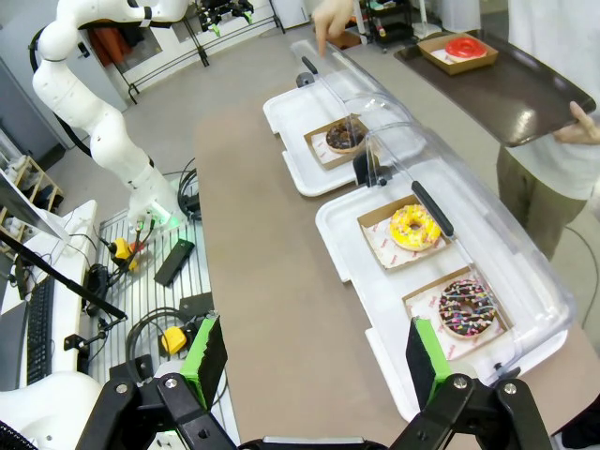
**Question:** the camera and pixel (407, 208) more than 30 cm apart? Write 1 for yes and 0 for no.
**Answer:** 1

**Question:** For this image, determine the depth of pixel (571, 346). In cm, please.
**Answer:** About 40.1 cm

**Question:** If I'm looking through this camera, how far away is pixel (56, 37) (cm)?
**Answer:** About 53.8 cm

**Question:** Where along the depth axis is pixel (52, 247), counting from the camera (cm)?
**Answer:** About 106.3 cm

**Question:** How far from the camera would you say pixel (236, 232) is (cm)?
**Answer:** About 74.9 cm

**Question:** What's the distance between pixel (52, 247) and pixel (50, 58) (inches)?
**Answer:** About 30.5 in

